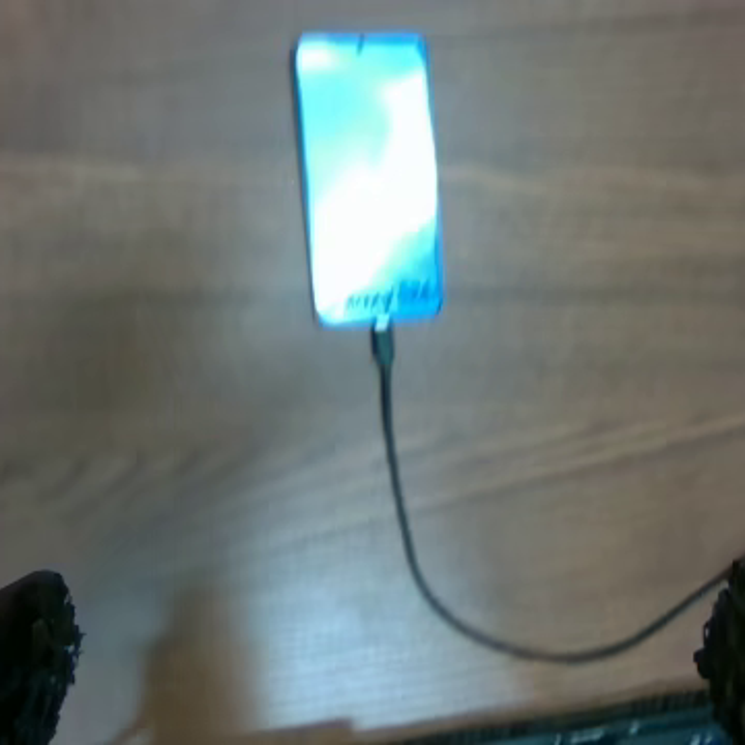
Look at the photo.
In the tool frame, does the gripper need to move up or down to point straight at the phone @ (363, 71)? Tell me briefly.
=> Shift up.
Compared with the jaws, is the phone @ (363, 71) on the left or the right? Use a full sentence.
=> The lateral correction needed for the phone @ (363, 71) is to the left.
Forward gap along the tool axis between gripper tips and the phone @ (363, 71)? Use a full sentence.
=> Projected onto the approach axis, the distance from the fingertips to the phone @ (363, 71) comes to 335 millimeters.
